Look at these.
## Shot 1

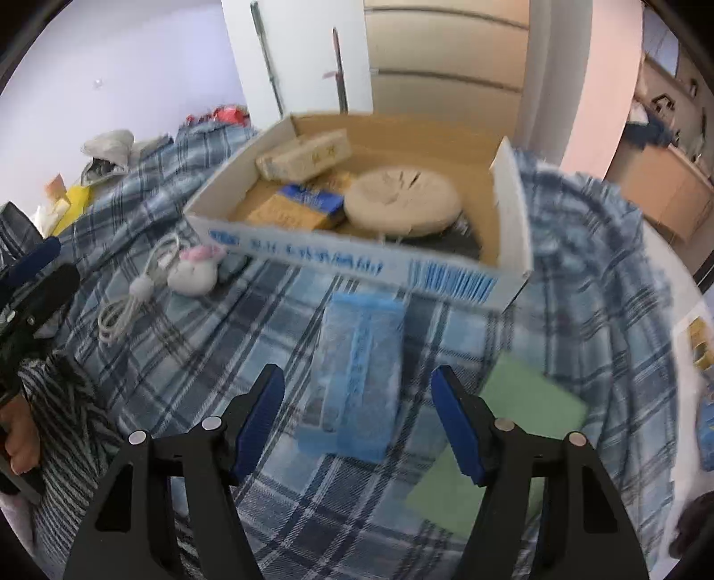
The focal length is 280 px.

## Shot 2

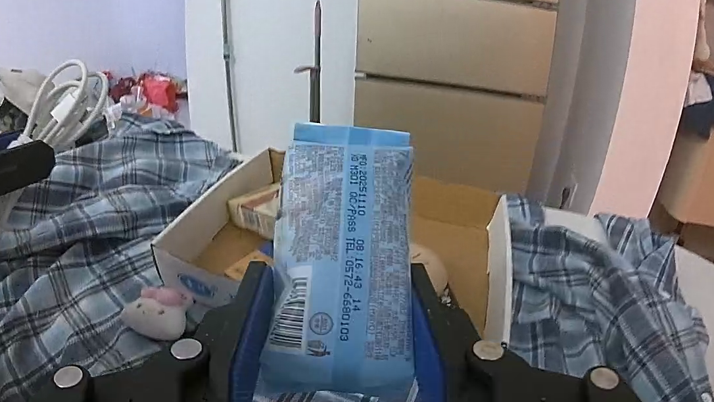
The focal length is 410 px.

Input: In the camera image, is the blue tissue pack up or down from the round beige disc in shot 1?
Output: down
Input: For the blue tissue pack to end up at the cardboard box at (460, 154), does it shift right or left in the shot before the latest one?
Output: right
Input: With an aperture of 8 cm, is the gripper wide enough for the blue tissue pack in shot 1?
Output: yes
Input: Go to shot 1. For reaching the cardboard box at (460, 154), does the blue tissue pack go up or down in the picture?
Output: up
